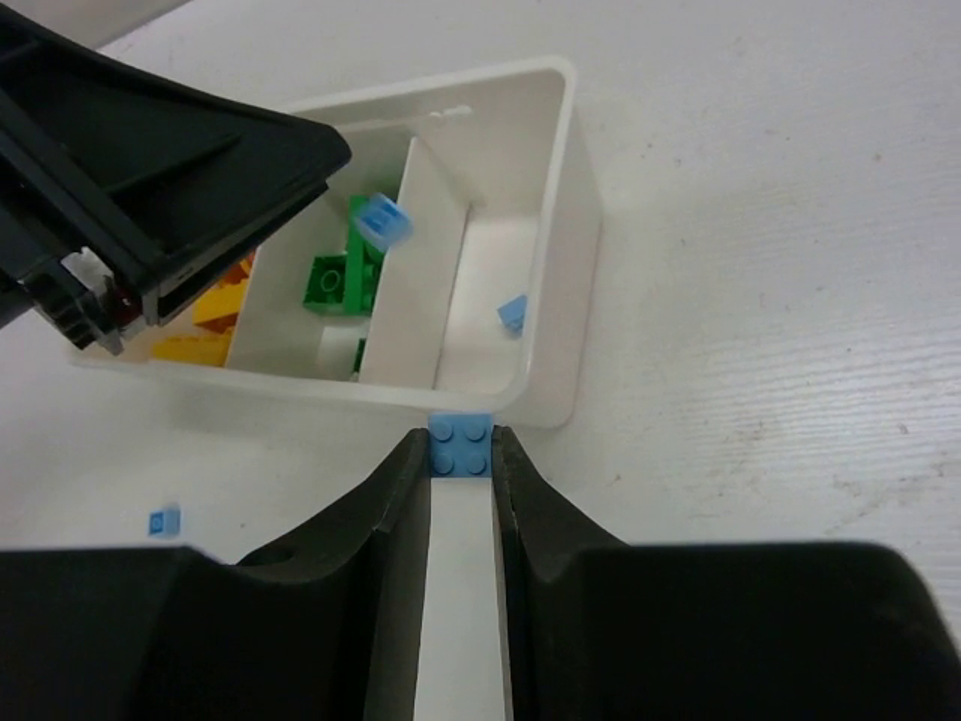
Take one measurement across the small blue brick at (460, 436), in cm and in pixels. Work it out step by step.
True span ≈ 1.5 cm
Endpoints: (460, 415), (460, 476)
Span in pixels = 476 - 415 = 61 px
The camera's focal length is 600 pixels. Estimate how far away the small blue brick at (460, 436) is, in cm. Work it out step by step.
Depth = focal length × true span / span in pixels = 600 × 1.5 / 61 = 14.8 cm
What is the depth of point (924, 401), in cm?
22.6
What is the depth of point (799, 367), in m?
0.248
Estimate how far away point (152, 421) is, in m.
0.418
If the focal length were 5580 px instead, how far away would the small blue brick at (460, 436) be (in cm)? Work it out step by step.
Depth = focal length × true span / span in pixels = 5580 × 1.5 / 61 = 137.2 cm
